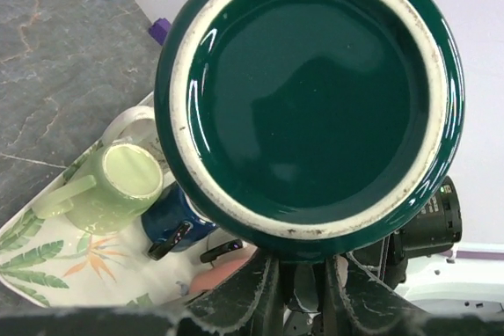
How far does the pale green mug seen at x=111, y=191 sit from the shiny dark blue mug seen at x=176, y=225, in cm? 10.3cm
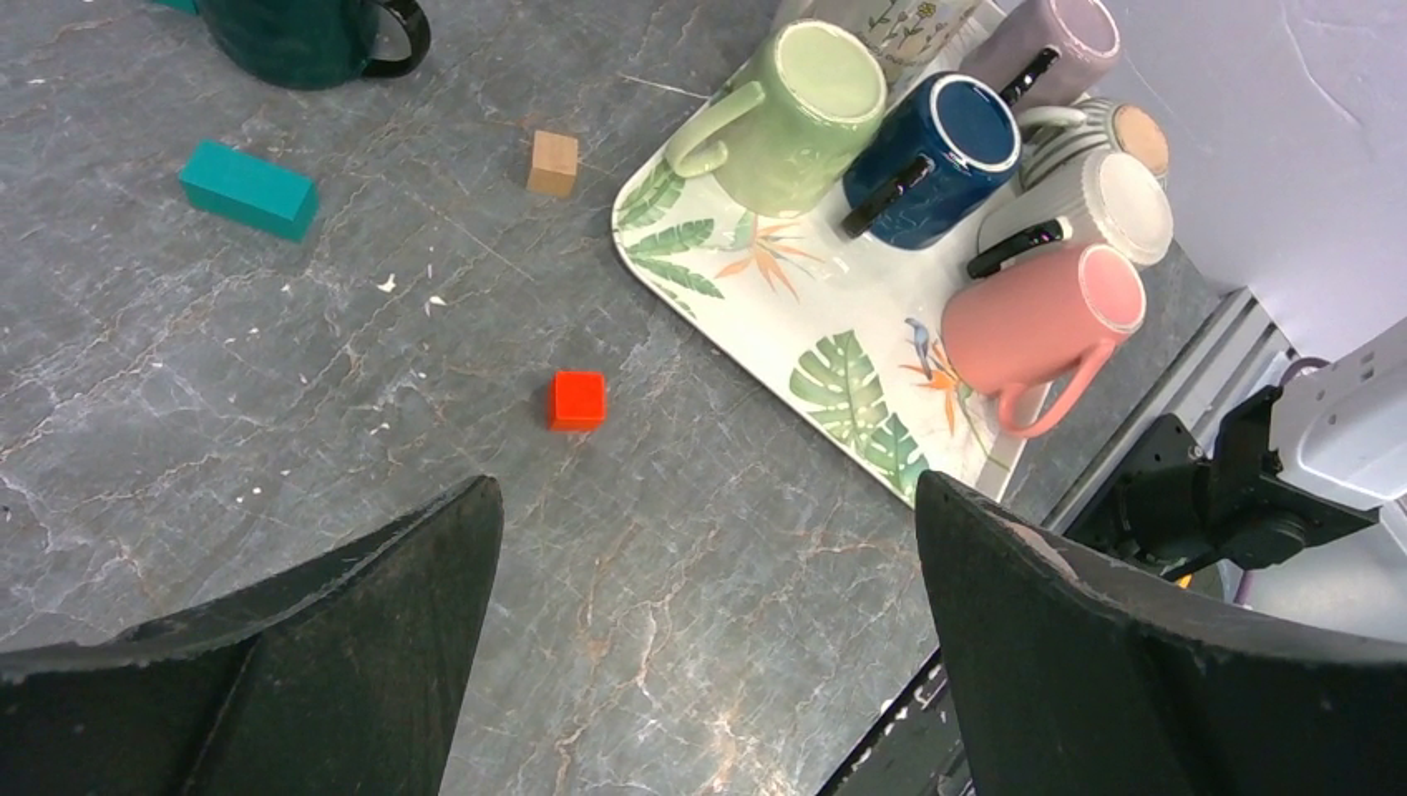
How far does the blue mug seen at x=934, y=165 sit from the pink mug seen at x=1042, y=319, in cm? 11.4cm
